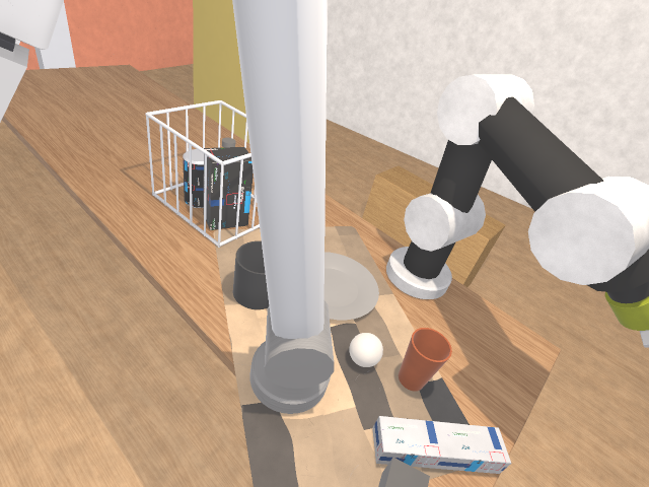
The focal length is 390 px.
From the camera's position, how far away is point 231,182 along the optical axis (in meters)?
0.813

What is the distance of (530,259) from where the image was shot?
2309mm

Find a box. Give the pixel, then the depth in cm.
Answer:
[440, 444], 54.8 cm

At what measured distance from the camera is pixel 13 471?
1.020 meters

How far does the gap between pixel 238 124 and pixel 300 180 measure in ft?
5.279

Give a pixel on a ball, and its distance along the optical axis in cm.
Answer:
(366, 350), 63.5 cm

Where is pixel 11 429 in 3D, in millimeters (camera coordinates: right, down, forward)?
(-873, 519, 1093)

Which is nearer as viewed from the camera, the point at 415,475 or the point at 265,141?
the point at 265,141

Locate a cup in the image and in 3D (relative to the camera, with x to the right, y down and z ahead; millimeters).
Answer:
(419, 364), at (146, 186, 602)

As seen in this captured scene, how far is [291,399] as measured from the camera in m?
0.559

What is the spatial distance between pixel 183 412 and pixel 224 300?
0.704 meters

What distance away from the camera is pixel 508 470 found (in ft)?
4.220

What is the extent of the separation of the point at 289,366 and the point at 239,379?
130mm

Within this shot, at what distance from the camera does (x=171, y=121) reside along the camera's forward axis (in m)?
1.250

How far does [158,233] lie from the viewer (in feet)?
2.713

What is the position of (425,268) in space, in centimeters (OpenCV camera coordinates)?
(20.9, 5.2, 81.3)

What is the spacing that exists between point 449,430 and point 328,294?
323 millimetres

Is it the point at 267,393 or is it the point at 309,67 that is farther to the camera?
the point at 267,393

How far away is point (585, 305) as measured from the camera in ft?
6.765

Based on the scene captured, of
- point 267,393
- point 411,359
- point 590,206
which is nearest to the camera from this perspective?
point 590,206
